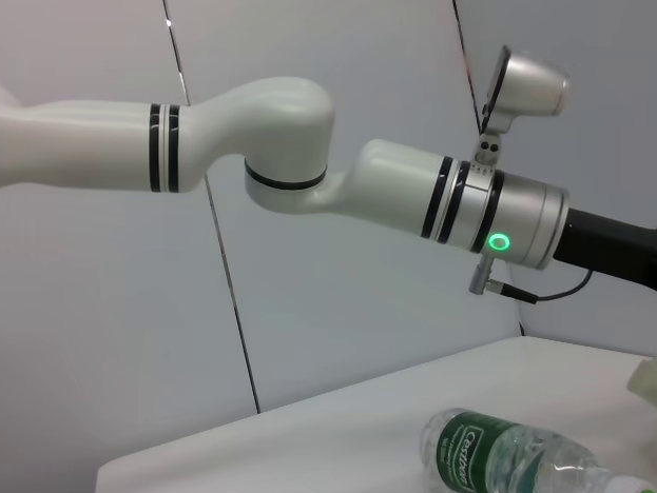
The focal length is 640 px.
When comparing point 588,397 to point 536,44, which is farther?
point 536,44

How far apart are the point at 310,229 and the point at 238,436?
0.927 ft

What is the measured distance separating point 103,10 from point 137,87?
9.9 cm

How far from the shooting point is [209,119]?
394mm

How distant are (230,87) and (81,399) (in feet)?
1.414

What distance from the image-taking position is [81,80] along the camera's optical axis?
77.7 cm

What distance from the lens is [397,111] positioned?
89.2 centimetres

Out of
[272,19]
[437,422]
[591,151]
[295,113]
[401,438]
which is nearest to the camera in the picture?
[295,113]

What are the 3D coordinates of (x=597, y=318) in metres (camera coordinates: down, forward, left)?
(0.089, 0.785, -0.329)

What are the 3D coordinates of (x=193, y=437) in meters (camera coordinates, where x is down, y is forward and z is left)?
(0.234, 0.787, 0.165)

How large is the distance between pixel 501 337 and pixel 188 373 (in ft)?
1.481

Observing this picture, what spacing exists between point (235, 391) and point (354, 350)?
0.557 ft

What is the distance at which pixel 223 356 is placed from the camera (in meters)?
0.834

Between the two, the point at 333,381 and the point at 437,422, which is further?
the point at 333,381

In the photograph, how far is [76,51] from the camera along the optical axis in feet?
2.543

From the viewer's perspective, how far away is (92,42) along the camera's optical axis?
78.0 centimetres

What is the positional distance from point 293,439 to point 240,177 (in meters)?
0.342

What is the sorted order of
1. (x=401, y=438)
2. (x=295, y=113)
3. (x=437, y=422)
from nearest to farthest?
(x=295, y=113)
(x=437, y=422)
(x=401, y=438)

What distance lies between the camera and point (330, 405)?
2.632 feet

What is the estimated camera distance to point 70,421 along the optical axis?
2.572 feet

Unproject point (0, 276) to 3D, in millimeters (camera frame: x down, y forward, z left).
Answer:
(35, 764, 386)

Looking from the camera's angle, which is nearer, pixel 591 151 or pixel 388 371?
pixel 591 151

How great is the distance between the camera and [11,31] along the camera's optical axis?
0.756 metres
